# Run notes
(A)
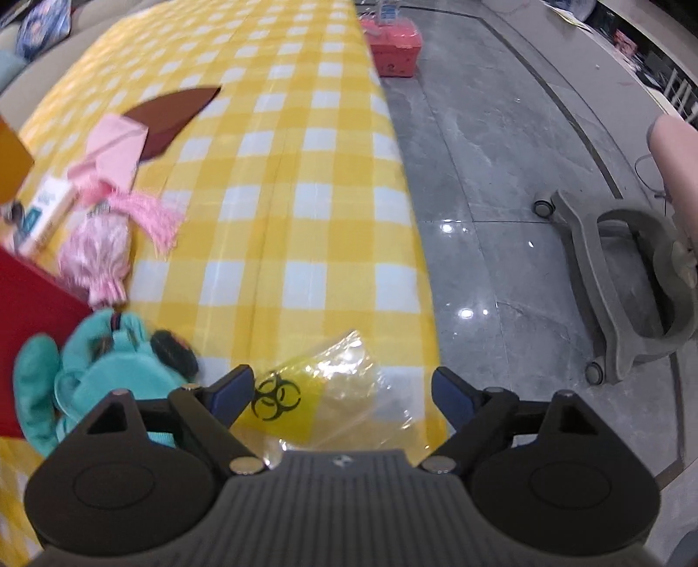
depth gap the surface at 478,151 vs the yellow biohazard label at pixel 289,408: 24 inches
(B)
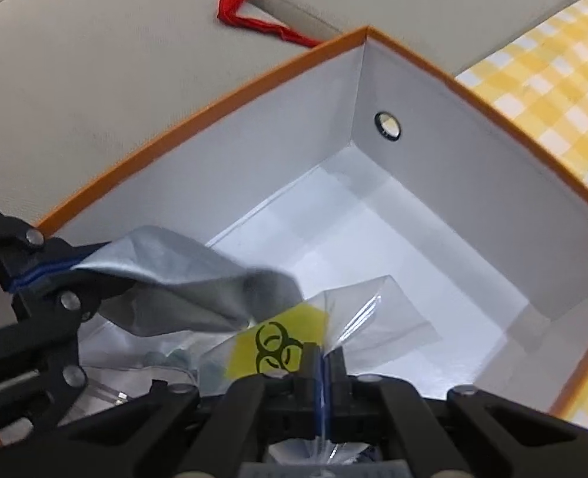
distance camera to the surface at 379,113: 11 inches
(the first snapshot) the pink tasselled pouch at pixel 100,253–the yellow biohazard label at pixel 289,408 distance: 6 inches
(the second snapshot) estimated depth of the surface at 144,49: 16 inches
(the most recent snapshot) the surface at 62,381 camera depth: 4 inches
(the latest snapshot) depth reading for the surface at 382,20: 17 inches
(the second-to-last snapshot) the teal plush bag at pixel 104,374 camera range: 5 inches
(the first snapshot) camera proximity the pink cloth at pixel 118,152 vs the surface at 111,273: the surface at 111,273
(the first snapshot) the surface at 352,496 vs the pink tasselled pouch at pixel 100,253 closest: the surface at 352,496
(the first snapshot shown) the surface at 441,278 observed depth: 25 inches
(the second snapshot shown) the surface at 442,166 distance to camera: 11 inches
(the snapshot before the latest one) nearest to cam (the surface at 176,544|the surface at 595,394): the surface at 176,544
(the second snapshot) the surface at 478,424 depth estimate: 3 inches
